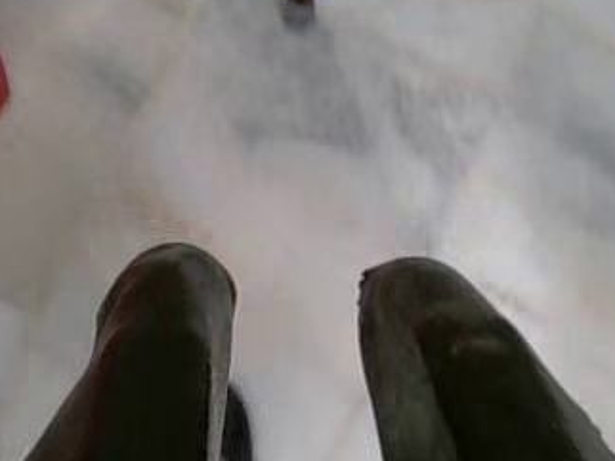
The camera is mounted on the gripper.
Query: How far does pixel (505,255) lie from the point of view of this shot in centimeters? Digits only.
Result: 64
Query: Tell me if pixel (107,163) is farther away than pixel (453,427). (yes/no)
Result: yes
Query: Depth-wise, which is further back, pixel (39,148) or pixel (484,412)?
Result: pixel (39,148)
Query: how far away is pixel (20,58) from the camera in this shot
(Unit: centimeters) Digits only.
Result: 65
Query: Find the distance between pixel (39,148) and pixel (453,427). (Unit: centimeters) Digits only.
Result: 64
